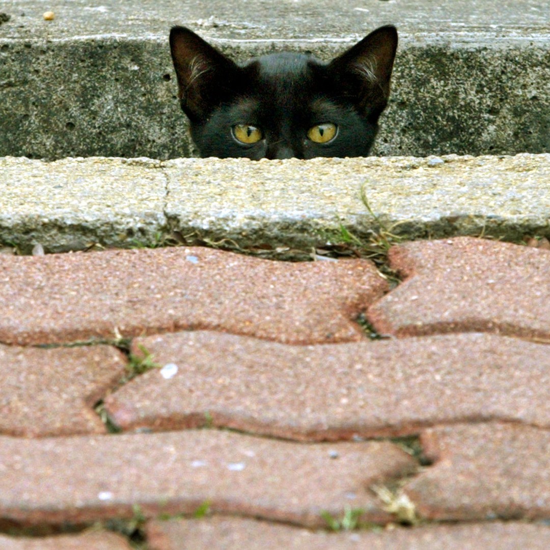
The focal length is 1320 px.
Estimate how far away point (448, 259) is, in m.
0.43
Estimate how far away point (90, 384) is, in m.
0.39
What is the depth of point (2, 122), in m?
0.70
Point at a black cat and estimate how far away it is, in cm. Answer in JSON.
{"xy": [283, 99], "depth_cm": 64.9}
